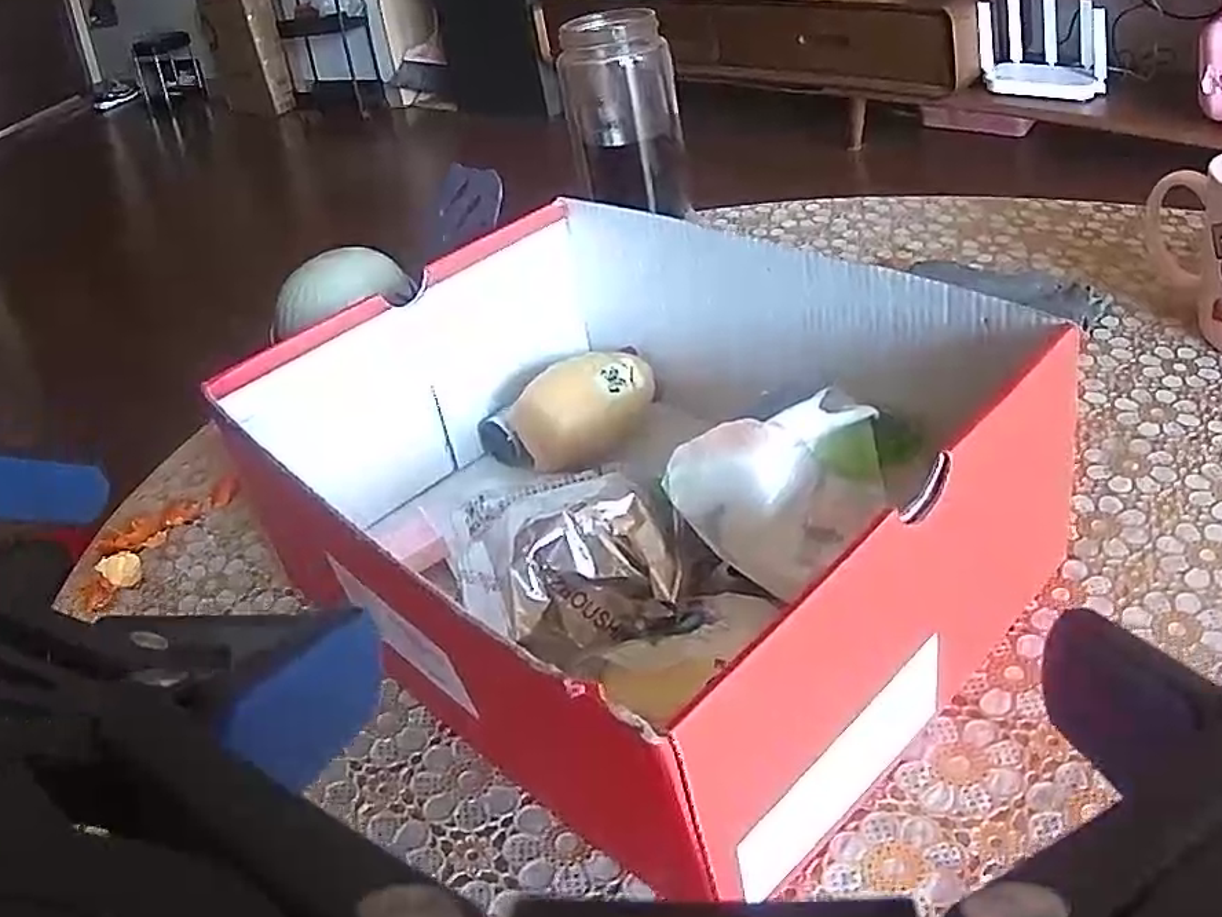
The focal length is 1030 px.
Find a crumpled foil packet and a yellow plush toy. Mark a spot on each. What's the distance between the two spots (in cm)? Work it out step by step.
Crumpled foil packet: at (603, 561), depth ≈ 32.8 cm
Yellow plush toy: at (589, 409), depth ≈ 46.5 cm
Gap in the image plane ≈ 5.0 cm
Depth gap = 46.5 - 32.8 = 13.7 cm
Straight-line distance = sqrt(gap in the image plane^2 + depth gap^2) = sqrt(5.0^2 + 13.7^2) = 14.6 cm
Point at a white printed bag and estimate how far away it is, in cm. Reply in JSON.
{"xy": [782, 485], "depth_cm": 33.5}
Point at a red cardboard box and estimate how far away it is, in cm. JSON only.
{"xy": [877, 607], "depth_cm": 27.5}
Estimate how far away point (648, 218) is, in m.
0.468
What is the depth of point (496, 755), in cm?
32.8
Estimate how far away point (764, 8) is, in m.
2.074
